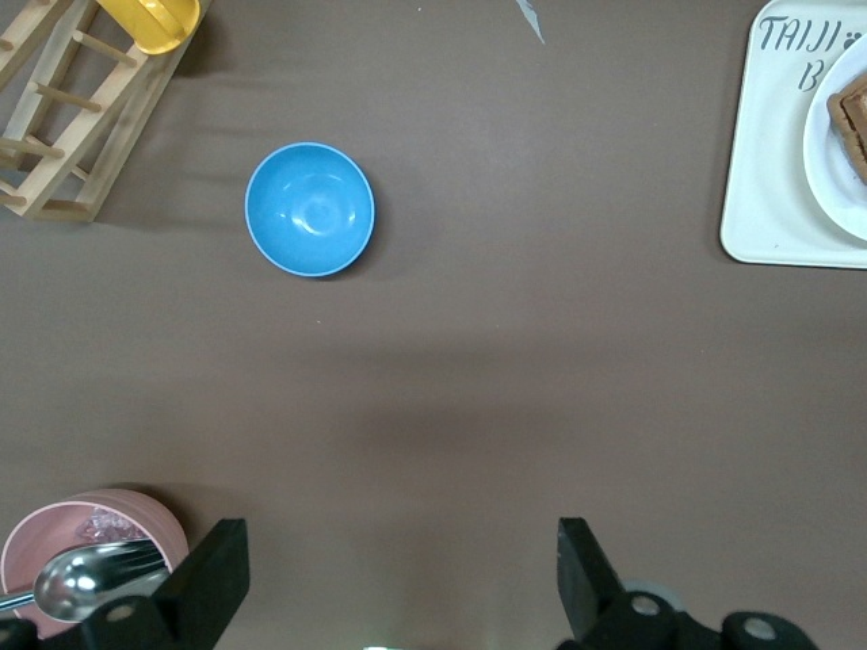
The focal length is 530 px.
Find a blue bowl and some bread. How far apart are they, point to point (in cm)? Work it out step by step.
Blue bowl: at (308, 206), depth ~ 57.0 cm
Bread: at (847, 107), depth ~ 51.4 cm
Offset in the image plane ~ 55.1 cm
Depth offset = 57.0 - 51.4 = 5.6 cm
Distance = sqrt(offset in the image plane**2 + depth offset**2) = sqrt(55.1**2 + 5.6**2) = 55.4 cm
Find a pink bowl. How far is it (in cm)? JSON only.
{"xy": [44, 534], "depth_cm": 61.8}
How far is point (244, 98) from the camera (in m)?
0.565
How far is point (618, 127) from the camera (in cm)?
55.3
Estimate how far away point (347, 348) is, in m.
0.612
